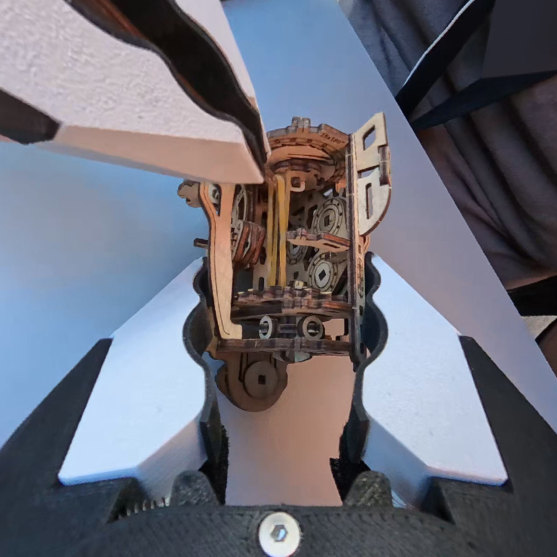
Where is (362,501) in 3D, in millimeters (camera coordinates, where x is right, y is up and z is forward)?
(14, -36, 55)

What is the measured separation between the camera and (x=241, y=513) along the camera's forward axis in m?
0.051

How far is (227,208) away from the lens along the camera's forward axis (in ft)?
0.399

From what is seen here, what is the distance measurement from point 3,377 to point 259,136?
13.7 centimetres

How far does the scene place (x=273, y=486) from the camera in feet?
0.529

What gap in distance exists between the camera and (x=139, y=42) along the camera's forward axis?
7.0cm

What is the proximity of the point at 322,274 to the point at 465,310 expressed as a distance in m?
0.128

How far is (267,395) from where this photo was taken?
14.1 centimetres

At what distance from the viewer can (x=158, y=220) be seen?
17.3 cm

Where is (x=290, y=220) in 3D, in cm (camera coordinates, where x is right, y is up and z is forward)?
(0.6, 2.5, 15.1)

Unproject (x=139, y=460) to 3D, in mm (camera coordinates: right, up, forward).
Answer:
(-25, -33, 63)

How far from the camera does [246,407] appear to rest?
138mm

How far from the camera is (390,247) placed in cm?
20.7

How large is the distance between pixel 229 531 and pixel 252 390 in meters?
0.087

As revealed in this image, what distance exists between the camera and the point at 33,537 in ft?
0.176

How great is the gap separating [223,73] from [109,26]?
2.9cm
